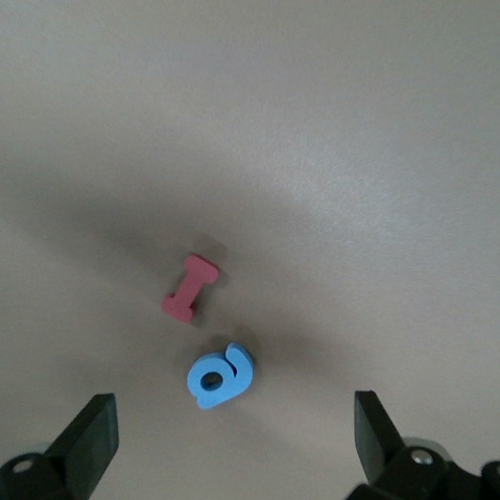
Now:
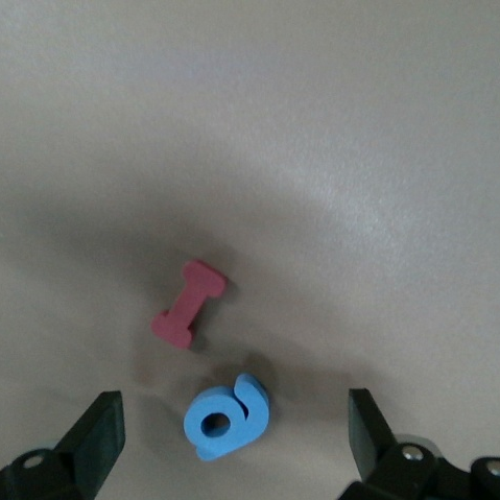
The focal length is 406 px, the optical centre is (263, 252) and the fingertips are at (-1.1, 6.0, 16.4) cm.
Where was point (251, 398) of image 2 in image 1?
[239, 361]
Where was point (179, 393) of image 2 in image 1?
[182, 356]
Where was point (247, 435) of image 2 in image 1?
[236, 389]
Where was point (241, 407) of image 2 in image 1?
[231, 368]
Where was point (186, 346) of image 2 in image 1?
[188, 320]
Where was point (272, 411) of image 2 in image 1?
[256, 370]
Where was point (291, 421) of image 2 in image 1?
[271, 378]
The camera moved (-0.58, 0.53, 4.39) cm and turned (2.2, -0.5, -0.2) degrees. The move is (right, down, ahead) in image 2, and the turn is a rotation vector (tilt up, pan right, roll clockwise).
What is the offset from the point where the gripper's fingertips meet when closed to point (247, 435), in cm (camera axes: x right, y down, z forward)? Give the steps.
Match in image 1: (236, 389)
Lens distortion: small
With the camera's turn undone = (236, 389) rotated by (-2.2, 0.5, 0.2) degrees = (239, 406)
Shift in y = 406 - 435 = -29 px
Pixels from centre = 406 - 252 = 154 px
Depth = (focal length · move down - pixels from centre · move ahead) / shift = (406 · 0.53 - 154 · 4.39) / (-29) = (215.18 - 676.06) / (-29) = -460.88 / (-29) = 15.9 cm
Right of the camera = (x - centre x) · depth / focal length = (247 - 263) · 15.9 / 406 = -0.6 cm
Down from the camera = (y - centre y) · depth / focal length = (435 - 252) · 15.9 / 406 = 7.2 cm
Offset = (right, down, depth) - fingertips = (-0.6, 7.2, 15.9) - (-1.1, 6.0, 16.4) = (0.5, 1.2, -0.5) cm
If I closed now, would that point be between the fingertips? maybe
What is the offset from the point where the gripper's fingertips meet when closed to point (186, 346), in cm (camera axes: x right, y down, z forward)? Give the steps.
Match in image 1: (188, 320)
Lens distortion: small
With the camera's turn undone = (188, 320) rotated by (-2.2, 0.5, 0.2) degrees = (191, 336)
Shift in y = 336 - 346 = -10 px
Pixels from centre = 336 - 252 = 84 px
Depth = (focal length · move down - pixels from centre · move ahead) / shift = (406 · 0.53 - 84 · 4.39) / (-10) = (215.18 - 368.76) / (-10) = -153.58 / (-10) = 15.4 cm
Right of the camera = (x - centre x) · depth / focal length = (186 - 263) · 15.4 / 406 = -2.9 cm
Down from the camera = (y - centre y) · depth / focal length = (346 - 252) · 15.4 / 406 = 3.6 cm
Offset = (right, down, depth) - fingertips = (-2.9, 3.6, 15.4) - (-1.1, 6.0, 16.4) = (-1.8, -2.4, -1.0) cm
If I closed now, would that point be between the fingertips? no
